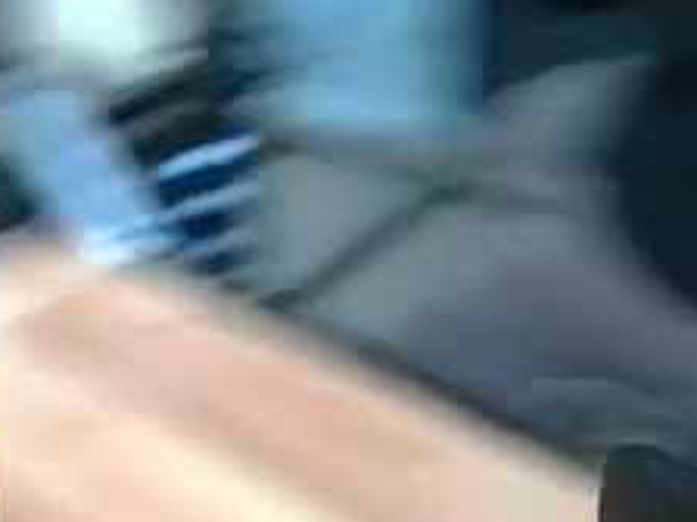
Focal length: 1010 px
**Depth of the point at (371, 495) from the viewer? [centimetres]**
51.3

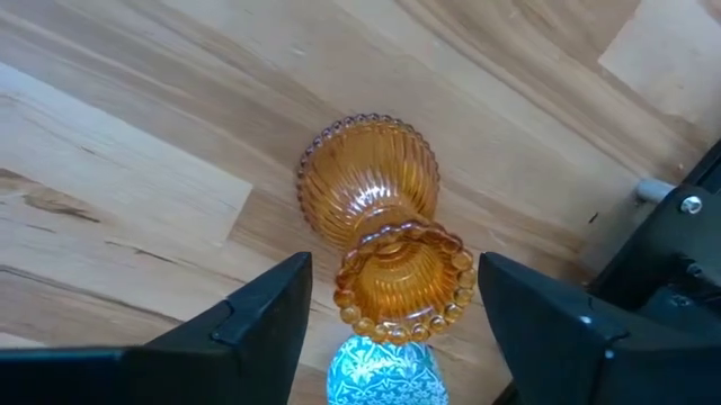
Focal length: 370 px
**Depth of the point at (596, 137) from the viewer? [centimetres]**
18.8

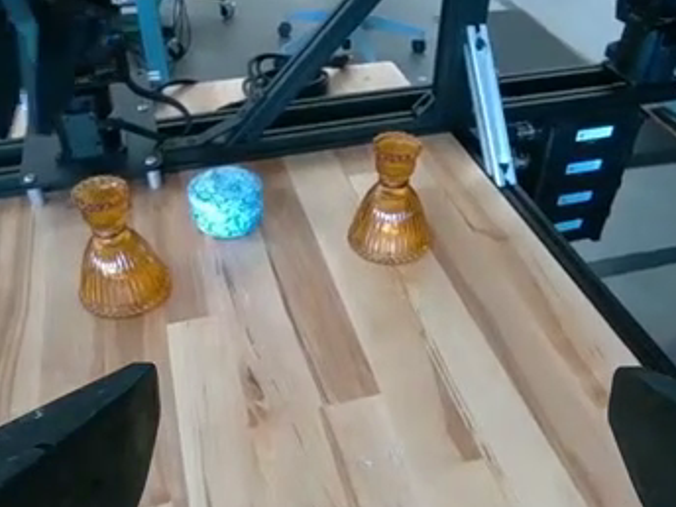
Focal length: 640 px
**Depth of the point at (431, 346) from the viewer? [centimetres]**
45.6

